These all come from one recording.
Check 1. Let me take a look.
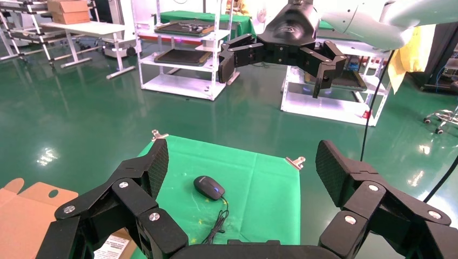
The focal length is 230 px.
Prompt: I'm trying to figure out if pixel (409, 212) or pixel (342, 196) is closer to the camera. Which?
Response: Pixel (409, 212).

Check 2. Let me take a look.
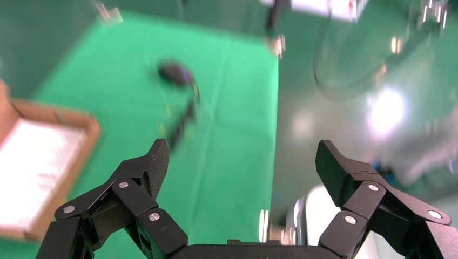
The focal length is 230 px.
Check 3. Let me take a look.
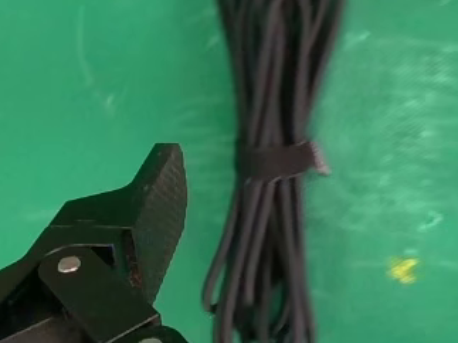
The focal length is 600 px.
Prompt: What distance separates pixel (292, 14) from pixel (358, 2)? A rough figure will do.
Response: 24 millimeters.

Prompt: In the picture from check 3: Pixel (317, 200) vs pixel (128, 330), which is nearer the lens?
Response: Pixel (128, 330).

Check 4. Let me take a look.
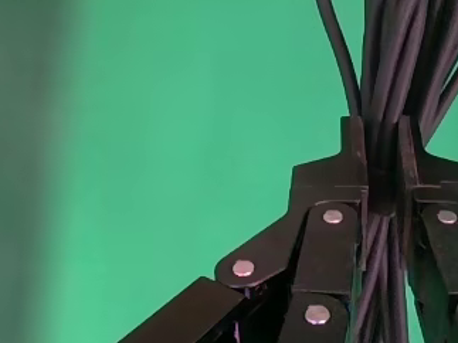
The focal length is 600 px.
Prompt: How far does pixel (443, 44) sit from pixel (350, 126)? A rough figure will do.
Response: 31 millimeters.

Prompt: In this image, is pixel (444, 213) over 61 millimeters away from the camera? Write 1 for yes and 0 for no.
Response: 1

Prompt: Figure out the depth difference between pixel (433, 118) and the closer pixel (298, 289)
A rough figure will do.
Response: 53 millimeters.

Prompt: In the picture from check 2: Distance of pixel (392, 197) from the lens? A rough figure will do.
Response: 103 millimeters.

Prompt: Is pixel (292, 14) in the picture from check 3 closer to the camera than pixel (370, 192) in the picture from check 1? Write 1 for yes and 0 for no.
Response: 0

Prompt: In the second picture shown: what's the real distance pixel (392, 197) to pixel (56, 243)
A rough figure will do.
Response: 130 millimeters.

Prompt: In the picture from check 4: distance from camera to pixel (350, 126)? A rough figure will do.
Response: 149 millimeters.

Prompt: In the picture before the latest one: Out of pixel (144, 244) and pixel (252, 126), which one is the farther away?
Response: Pixel (252, 126).

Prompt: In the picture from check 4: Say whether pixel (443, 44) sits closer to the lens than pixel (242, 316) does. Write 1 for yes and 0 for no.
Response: 0

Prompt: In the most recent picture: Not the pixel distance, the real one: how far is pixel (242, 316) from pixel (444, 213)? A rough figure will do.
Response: 44 millimeters.

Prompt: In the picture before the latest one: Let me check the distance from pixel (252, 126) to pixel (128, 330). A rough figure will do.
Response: 107 millimeters.

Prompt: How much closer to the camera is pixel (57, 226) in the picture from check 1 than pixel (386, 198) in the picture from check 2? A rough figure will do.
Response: 25 millimeters.

